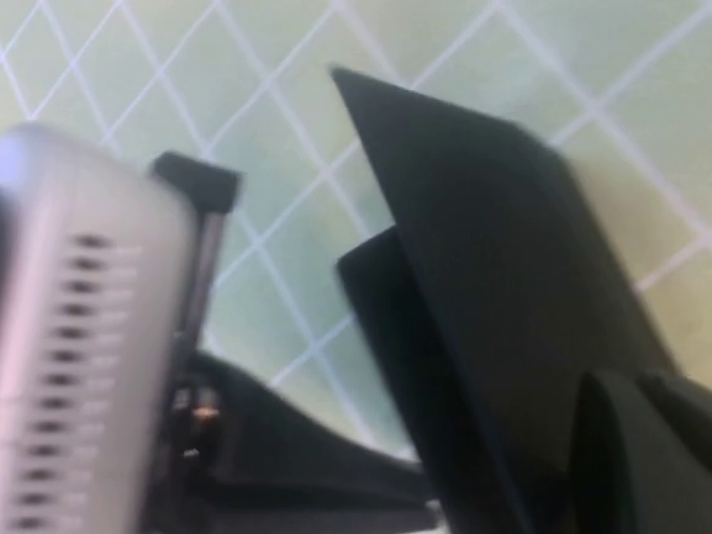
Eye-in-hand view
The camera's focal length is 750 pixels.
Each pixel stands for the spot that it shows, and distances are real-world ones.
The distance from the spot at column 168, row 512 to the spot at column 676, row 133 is 15.7 cm.
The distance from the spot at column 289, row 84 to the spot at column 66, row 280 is 20.9 cm.
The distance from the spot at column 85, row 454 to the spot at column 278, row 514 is 8.6 cm.
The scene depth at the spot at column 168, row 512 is 15.9 cm.
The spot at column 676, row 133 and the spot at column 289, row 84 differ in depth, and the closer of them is the spot at column 676, row 133.
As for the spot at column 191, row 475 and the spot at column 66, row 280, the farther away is the spot at column 191, row 475.
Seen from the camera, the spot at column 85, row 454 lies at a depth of 8.8 cm.
